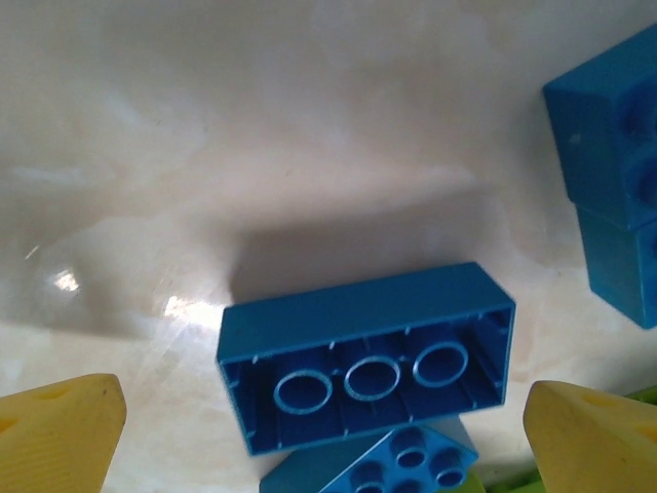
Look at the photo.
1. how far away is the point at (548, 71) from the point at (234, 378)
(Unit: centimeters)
Just about 9.4 cm.
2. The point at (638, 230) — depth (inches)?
Roughly 3.4 in from the viewpoint.
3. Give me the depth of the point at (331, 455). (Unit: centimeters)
Somewhere near 11.7 cm.
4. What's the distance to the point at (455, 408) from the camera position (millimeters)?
Estimated at 99 mm.
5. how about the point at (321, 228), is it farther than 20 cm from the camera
no
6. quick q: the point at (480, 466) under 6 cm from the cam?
no
